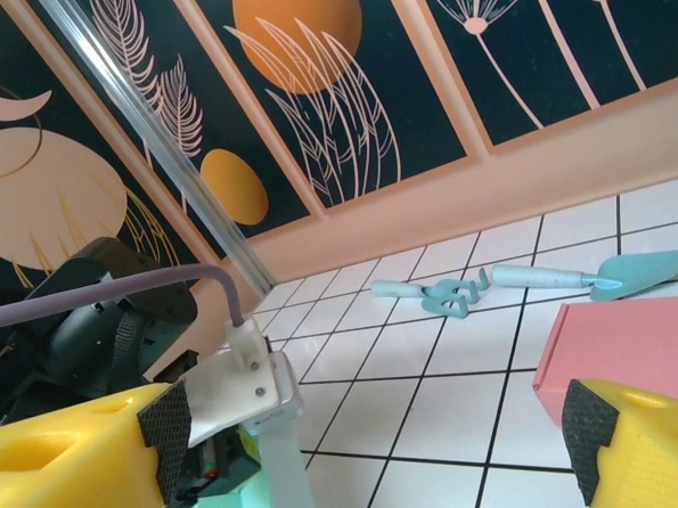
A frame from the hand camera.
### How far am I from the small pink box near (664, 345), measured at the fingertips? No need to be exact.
Measured from the fingertips, the small pink box near (664, 345) is 31 cm away.

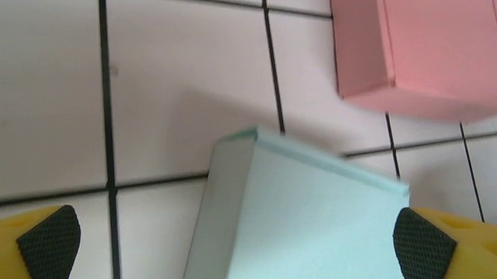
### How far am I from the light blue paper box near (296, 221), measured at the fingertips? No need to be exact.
Measured from the fingertips, the light blue paper box near (296, 221) is 6 cm away.

